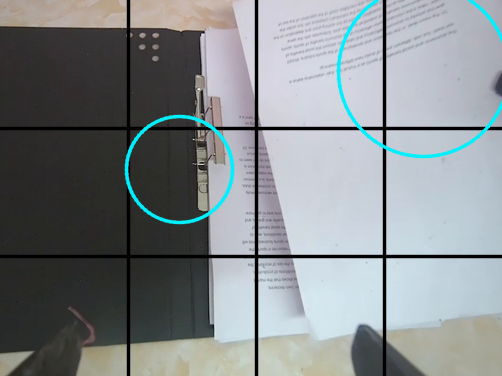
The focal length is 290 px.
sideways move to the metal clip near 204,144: left: 0.8 centimeters
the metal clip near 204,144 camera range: 29.9 centimeters
